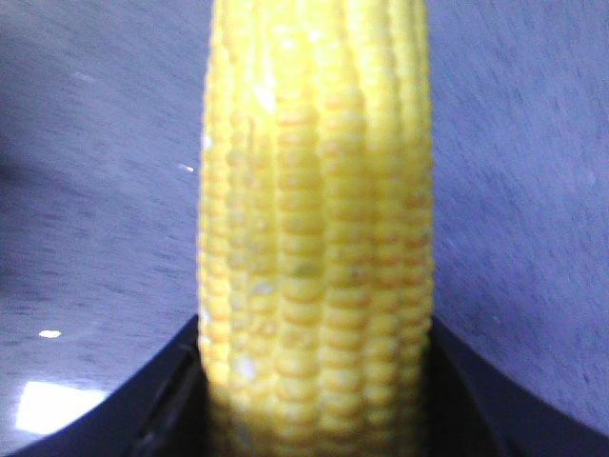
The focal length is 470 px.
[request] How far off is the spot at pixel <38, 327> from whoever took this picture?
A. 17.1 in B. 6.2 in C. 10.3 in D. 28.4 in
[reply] C
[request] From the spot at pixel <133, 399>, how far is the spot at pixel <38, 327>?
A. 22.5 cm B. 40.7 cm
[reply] A
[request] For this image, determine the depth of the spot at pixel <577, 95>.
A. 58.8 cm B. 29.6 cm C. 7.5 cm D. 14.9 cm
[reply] B
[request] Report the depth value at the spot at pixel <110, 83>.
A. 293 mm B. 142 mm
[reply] A
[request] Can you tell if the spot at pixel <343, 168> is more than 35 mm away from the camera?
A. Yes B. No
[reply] A
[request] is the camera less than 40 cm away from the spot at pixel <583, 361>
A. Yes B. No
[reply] A
